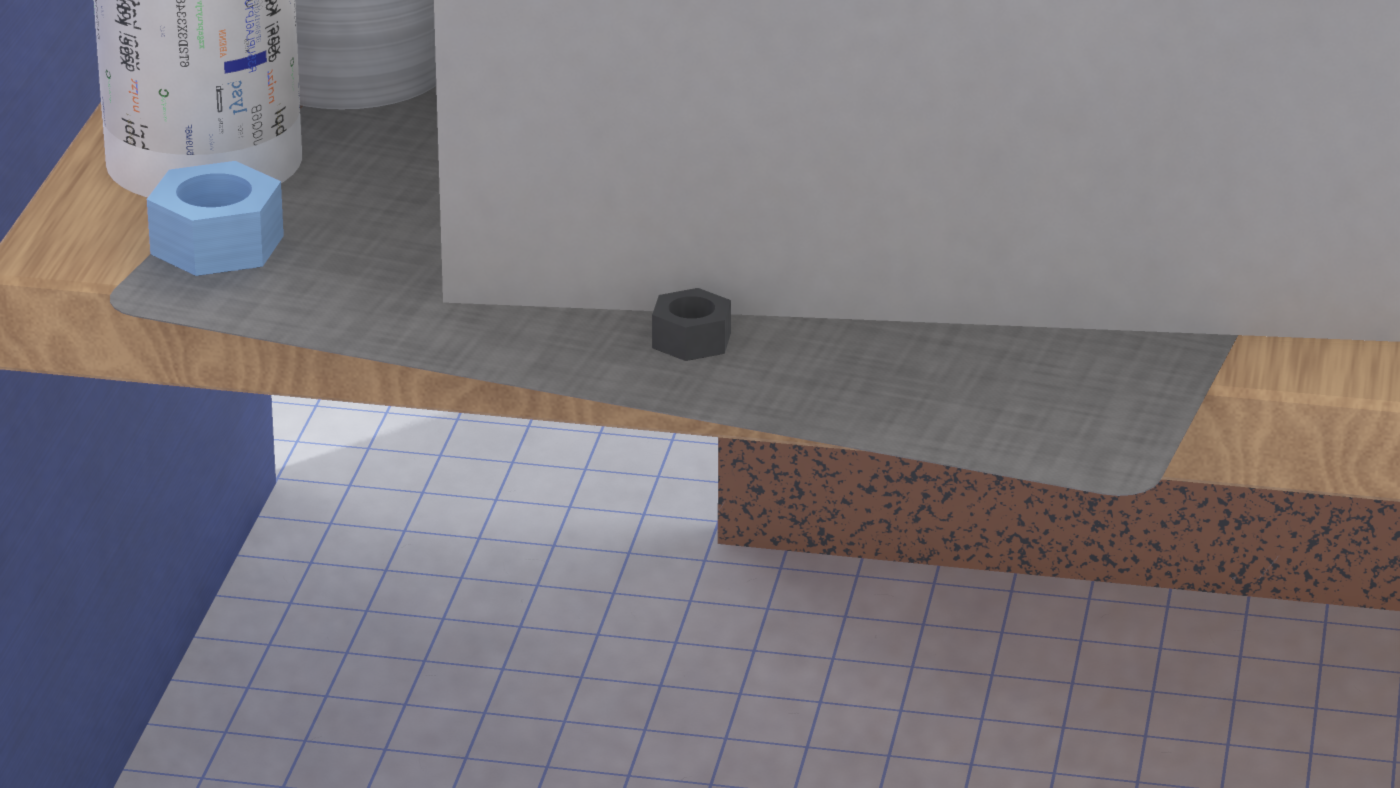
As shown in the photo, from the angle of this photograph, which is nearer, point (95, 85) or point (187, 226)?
point (187, 226)

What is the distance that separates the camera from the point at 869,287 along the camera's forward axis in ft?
3.740

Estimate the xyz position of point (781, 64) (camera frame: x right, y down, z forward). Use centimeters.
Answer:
(2.1, -8.5, 111.0)

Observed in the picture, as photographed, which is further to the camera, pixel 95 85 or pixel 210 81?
pixel 95 85

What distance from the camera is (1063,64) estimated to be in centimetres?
110.4

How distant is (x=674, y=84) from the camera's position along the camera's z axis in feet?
3.660

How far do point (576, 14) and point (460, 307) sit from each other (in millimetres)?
91

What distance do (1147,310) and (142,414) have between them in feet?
4.226

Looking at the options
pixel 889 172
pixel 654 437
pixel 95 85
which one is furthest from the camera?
pixel 654 437

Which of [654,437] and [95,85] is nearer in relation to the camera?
[95,85]

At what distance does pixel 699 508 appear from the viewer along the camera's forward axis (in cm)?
262.5

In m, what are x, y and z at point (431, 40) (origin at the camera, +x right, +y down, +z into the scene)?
(-0.078, -0.103, 1.257)

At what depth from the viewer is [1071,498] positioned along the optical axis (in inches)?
99.57

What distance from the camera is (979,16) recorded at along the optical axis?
43.28 inches

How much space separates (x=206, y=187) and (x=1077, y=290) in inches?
9.49

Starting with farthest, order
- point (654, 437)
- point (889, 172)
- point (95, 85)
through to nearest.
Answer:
1. point (654, 437)
2. point (95, 85)
3. point (889, 172)

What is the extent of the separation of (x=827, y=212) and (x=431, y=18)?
0.175 metres

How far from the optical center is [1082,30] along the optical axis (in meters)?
1.099

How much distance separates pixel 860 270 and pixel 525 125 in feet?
0.316

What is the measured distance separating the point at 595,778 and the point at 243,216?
1242 mm

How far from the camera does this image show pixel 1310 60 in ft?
3.602

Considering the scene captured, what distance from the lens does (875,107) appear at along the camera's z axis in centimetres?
111.4

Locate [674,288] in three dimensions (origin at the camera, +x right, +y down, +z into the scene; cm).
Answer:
(-0.7, -2.8, 114.5)
